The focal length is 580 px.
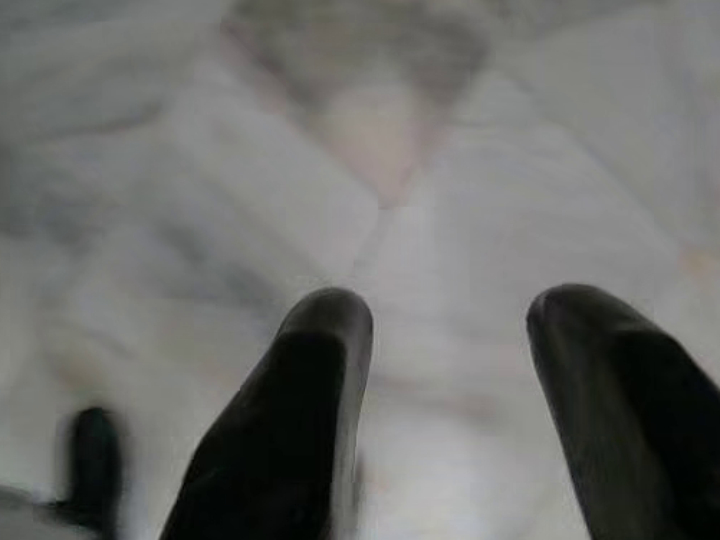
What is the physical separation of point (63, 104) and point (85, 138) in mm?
65

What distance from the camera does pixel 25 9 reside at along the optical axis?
86.4cm

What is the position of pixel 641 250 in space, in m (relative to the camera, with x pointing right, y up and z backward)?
(0.326, 0.023, -0.656)

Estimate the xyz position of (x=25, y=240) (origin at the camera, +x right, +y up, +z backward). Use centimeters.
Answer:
(-46.4, 4.1, -81.6)

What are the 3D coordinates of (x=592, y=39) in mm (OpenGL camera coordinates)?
(312, 309, -760)

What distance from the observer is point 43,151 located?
32.90 inches

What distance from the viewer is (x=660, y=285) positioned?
643mm

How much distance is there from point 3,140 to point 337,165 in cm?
51.0

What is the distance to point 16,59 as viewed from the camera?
2.814ft

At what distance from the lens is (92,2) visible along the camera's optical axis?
0.853 m

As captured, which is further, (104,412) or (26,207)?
(26,207)

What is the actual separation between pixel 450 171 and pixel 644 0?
40.2 centimetres

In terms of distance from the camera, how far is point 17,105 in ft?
2.786

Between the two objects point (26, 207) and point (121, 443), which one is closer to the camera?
point (121, 443)

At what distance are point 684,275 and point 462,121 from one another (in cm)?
31.3

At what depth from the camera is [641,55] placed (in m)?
0.764

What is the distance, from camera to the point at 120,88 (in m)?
0.832

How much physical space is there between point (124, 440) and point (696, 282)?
686 millimetres

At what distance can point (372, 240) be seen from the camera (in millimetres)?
667

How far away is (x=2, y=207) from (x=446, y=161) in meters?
0.628

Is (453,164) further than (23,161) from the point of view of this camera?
No
